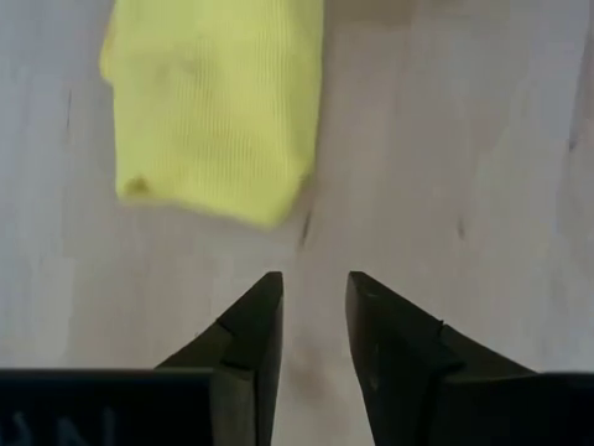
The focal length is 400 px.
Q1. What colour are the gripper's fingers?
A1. The gripper's fingers are black.

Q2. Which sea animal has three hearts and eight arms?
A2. An octopus has three hearts and eight arms.

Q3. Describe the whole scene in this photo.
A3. A piece of yellow ribbed fabric lies on a pale, wood-like surface near the top of the view. Two dark gripper fingers reach in from the bottom, with an empty stretch of the surface between them and the fabric.

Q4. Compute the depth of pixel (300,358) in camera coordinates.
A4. The estimated depth of pixel (300,358) from the camera is 240 mm.

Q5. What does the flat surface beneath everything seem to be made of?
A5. It seems to be made of wood or a wood-look material.

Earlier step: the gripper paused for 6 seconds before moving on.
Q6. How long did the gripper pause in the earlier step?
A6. 6 seconds

